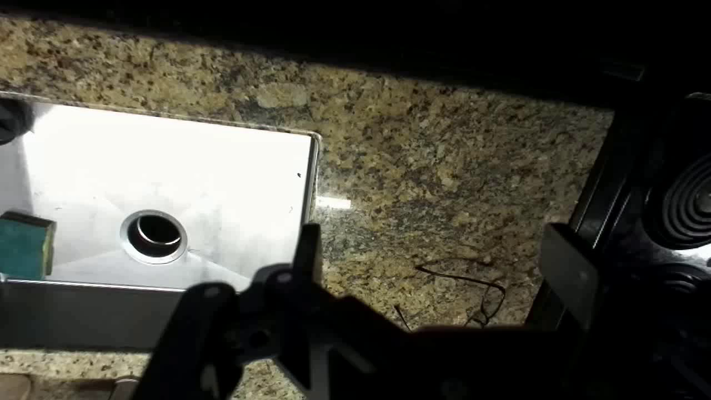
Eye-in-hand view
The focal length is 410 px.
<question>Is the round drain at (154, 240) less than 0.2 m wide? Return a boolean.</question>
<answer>true</answer>
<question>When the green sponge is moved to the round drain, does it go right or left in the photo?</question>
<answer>right</answer>
